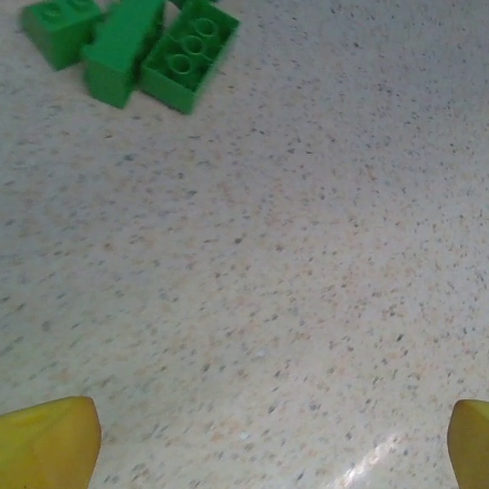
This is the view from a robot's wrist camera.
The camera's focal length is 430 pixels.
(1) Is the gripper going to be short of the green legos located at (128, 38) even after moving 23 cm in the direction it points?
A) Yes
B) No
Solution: B
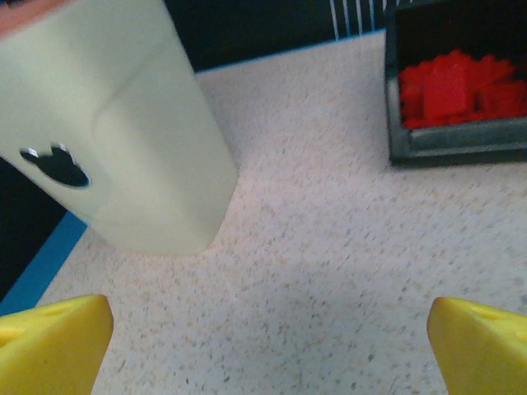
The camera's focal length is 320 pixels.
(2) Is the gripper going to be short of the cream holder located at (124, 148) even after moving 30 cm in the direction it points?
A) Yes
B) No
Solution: B
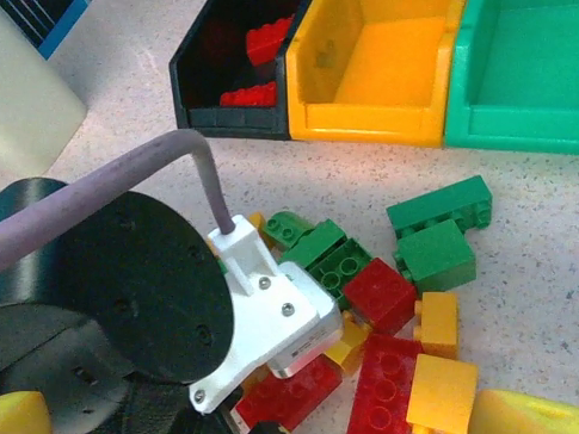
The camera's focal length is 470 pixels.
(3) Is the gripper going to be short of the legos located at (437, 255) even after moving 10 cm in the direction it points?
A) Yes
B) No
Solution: A
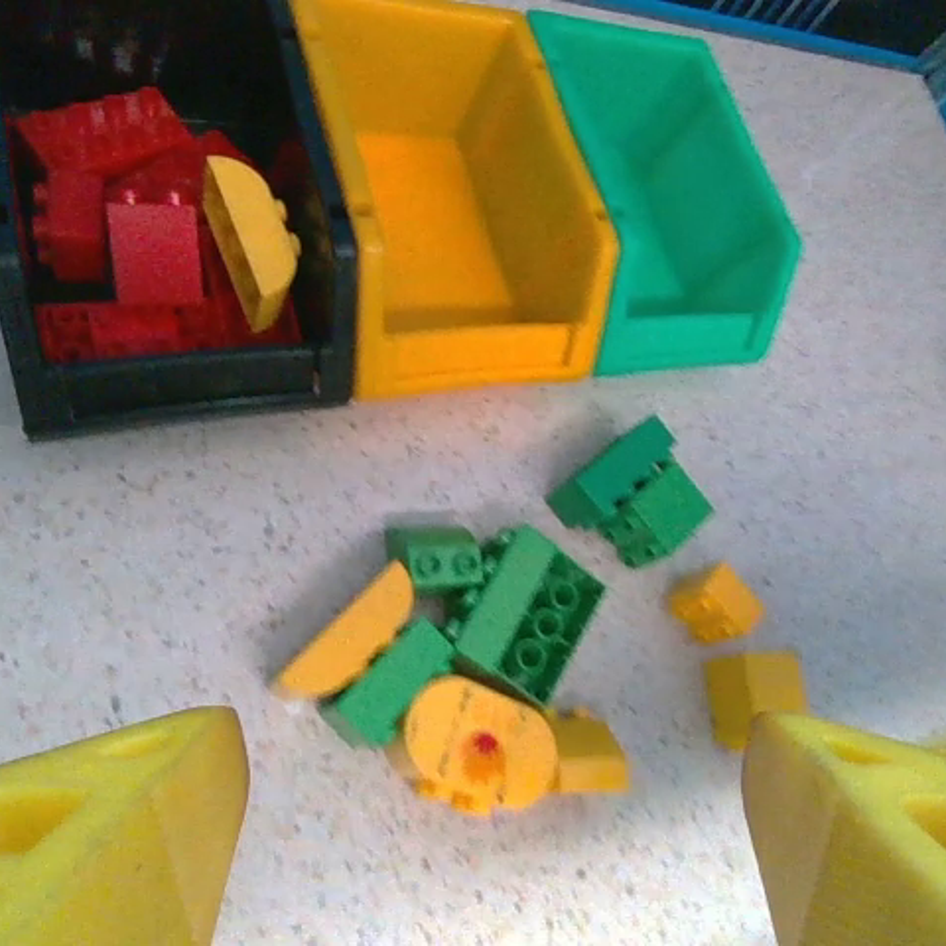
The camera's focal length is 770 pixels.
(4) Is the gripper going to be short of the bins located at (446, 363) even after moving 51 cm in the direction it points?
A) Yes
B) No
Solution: B
